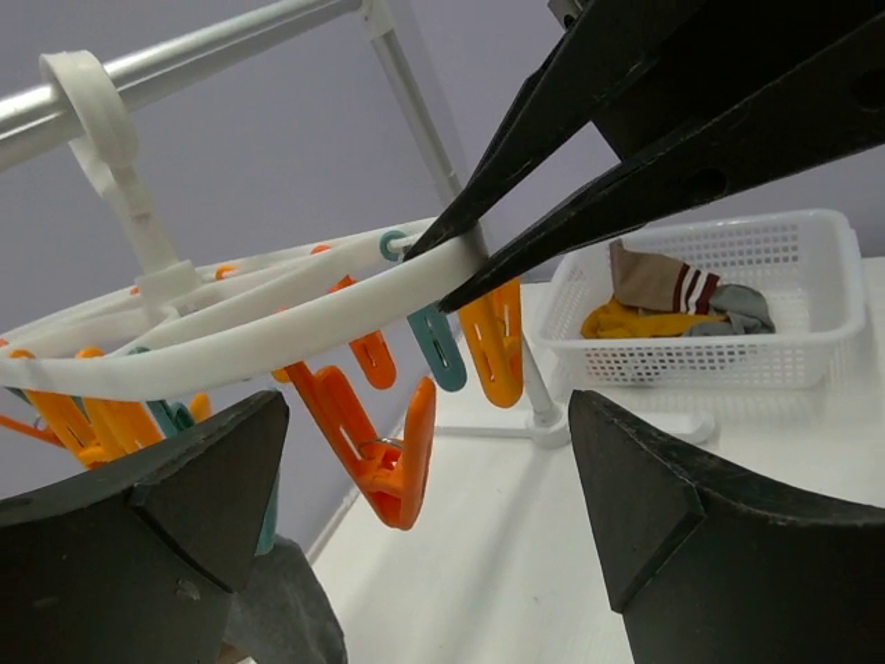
> The free orange clip at pixel (369, 349) vs the dark grey sock, closer to tool tip?
the free orange clip
